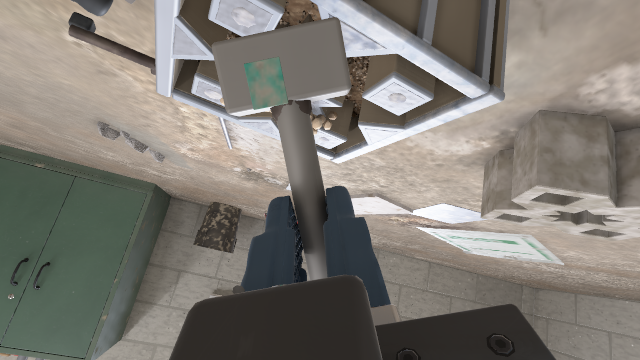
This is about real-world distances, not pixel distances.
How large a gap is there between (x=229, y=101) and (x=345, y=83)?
0.05 metres

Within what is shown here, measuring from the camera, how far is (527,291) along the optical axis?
268.8 centimetres

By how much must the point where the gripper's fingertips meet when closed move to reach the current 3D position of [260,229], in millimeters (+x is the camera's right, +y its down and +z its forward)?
(-420, 335, 2078)

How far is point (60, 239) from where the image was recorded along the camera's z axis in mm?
1542

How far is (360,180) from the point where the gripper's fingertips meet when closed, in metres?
0.69

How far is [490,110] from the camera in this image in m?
0.41

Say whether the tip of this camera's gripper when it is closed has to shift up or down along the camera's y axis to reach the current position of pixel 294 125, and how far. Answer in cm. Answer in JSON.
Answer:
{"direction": "up", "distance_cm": 4.2}

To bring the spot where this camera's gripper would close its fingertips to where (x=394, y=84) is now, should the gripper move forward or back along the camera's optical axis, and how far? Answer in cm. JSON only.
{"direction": "forward", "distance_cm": 7.1}

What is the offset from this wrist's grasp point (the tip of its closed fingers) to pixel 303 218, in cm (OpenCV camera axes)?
(-0.4, 0.1, -0.9)

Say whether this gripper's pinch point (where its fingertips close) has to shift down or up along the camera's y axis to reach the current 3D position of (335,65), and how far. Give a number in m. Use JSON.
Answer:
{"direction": "up", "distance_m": 0.068}

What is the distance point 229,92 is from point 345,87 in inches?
2.03

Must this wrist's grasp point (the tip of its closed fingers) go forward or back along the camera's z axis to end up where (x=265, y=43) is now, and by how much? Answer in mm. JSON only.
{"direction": "back", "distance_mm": 21}

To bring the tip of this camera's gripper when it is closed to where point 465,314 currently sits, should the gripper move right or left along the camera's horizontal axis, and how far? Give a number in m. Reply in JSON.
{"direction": "right", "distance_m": 0.034}

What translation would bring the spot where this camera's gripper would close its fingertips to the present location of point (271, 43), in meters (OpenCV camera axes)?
(-0.018, -0.077, -0.021)

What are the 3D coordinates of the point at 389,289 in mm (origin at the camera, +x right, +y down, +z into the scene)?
(527, 831, 2383)

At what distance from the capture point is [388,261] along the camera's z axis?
7.969 ft

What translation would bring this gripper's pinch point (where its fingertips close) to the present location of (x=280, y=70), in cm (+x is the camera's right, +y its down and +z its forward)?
(-1.4, -6.6, -2.0)

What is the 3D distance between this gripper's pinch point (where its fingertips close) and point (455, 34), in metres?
0.16

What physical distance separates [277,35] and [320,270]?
108mm

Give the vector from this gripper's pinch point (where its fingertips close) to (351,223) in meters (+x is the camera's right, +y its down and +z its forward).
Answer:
(0.015, -0.001, -0.038)
